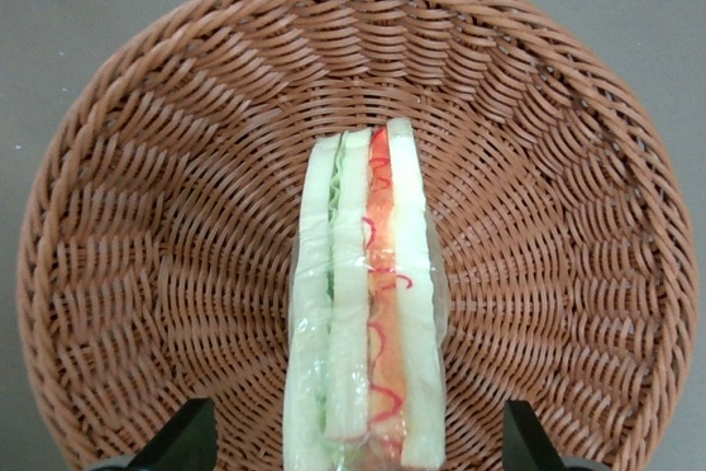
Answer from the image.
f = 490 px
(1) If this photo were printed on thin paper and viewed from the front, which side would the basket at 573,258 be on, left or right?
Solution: Right
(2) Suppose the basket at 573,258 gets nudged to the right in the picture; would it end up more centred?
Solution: No
